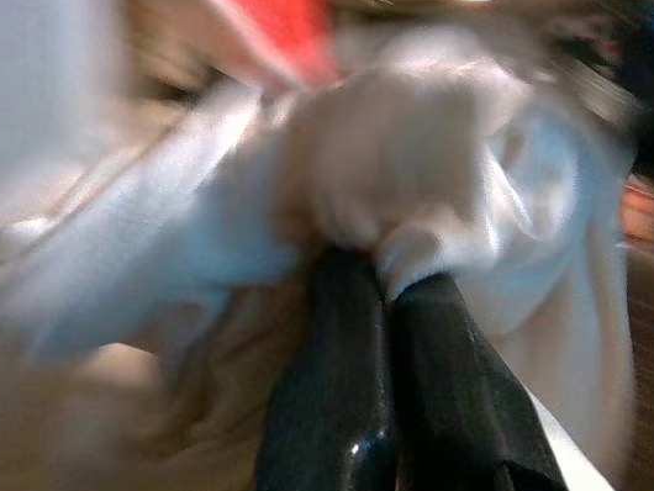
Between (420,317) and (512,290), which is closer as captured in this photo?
(420,317)

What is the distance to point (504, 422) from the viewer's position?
0.059 metres

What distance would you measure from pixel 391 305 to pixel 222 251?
1.33 inches

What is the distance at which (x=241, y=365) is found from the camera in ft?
0.305

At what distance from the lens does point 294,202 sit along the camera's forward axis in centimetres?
9.0

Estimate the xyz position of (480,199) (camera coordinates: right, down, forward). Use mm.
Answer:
(25, -8, 83)

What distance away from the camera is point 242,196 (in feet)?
0.303

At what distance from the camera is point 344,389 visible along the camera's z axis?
0.061m

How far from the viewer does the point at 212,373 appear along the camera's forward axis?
9.4cm

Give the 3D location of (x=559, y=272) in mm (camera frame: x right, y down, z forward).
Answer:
(53, 6, 112)

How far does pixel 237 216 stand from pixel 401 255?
0.106 ft

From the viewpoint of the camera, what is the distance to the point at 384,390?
0.061 metres

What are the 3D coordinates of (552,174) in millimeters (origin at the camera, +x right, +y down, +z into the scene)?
(45, -14, 100)

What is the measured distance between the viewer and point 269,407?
6.3 centimetres

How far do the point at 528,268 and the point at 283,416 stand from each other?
6.3 cm

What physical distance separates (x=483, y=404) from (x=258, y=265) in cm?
4.6

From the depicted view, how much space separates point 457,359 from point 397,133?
4.1 cm

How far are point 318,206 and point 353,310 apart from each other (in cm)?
2.4

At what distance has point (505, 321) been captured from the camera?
0.107m
